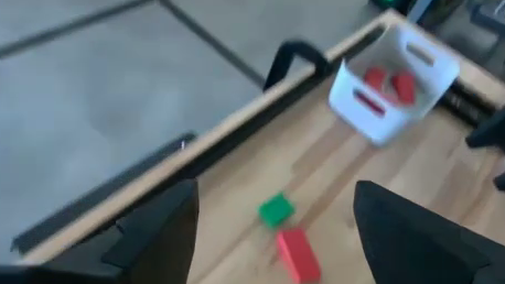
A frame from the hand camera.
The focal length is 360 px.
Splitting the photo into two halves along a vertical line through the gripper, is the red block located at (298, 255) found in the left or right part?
right
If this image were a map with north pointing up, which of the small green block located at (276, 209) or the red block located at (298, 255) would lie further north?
the small green block
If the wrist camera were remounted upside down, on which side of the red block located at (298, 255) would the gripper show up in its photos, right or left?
right
